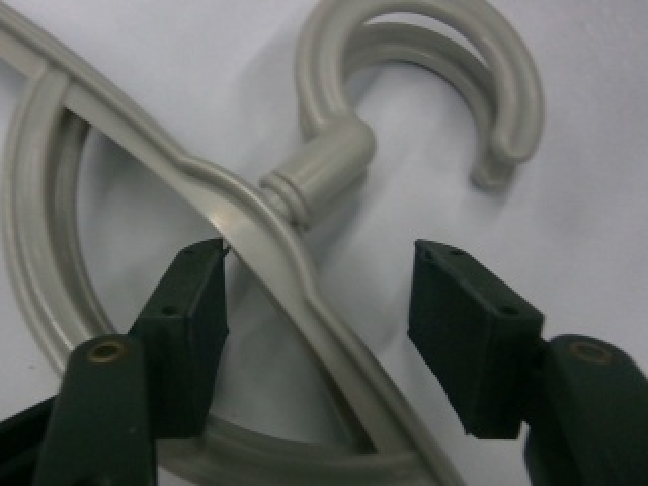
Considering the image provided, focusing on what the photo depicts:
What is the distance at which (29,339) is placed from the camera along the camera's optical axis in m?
0.106

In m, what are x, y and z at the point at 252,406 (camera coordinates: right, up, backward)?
(-0.019, -0.042, -0.111)

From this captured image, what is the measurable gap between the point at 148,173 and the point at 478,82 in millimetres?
102

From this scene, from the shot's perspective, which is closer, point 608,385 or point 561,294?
point 608,385

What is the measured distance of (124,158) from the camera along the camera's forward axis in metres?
0.121

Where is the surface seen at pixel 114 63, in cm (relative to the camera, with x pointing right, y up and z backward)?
(-6.3, 5.4, -12.7)

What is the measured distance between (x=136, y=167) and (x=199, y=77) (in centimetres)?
3.4

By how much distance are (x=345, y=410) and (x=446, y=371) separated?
0.026 m

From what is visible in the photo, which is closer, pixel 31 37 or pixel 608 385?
pixel 608 385

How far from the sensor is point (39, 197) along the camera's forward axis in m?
0.094

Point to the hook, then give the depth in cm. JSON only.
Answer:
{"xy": [450, 69], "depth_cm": 13.8}

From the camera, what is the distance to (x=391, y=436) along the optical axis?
98 millimetres

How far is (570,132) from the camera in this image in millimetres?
142

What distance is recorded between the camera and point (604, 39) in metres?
0.152

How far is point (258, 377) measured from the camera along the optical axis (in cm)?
11.3

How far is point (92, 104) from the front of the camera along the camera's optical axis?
98 millimetres

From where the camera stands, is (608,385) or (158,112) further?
(158,112)
